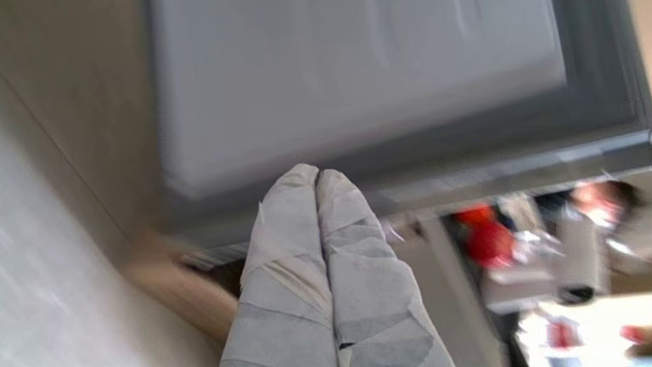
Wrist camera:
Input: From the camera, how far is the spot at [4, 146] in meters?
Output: 1.20 metres
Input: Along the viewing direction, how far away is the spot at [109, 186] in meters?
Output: 1.43 metres
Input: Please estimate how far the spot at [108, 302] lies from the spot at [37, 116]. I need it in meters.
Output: 0.49 metres
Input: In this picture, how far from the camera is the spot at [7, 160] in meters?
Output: 1.20 metres
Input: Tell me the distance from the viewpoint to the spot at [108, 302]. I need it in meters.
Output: 1.34 metres
